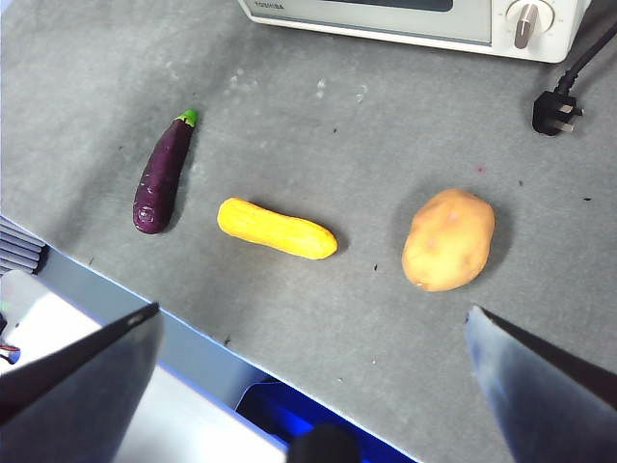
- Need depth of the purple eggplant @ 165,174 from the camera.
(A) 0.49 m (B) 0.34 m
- (A) 0.49 m
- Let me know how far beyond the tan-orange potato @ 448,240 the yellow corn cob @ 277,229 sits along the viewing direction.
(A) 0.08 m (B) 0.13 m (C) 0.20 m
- (A) 0.08 m
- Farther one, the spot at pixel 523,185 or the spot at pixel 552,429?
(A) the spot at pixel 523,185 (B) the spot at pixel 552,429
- (A) the spot at pixel 523,185
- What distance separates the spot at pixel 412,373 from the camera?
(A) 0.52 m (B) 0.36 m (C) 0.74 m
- (B) 0.36 m
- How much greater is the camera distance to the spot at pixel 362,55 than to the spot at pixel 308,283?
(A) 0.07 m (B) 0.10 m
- (A) 0.07 m
